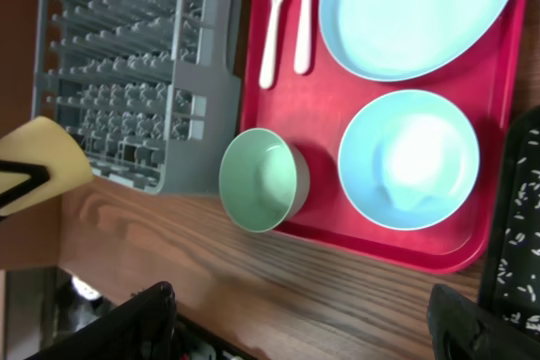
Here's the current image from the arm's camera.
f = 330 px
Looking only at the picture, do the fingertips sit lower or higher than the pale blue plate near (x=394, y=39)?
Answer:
Lower.
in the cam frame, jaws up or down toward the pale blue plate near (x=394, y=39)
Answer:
Up.
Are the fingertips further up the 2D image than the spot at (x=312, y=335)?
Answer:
Yes.
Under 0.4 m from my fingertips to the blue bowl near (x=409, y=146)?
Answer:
Yes.
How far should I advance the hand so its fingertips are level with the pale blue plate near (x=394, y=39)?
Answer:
0.280 m.
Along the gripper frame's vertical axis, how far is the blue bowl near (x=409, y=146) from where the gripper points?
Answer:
Down 0.030 m.
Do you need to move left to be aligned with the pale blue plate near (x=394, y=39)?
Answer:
No.
